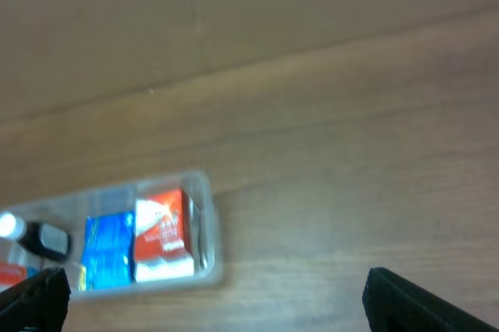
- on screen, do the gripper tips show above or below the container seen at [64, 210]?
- Below.
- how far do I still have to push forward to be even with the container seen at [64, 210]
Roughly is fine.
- Approx. 32 cm.
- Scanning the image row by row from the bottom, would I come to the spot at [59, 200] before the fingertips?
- No.
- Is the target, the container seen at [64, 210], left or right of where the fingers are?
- left
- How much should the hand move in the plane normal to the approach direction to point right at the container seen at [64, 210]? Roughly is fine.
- 22 cm left, then 18 cm down.
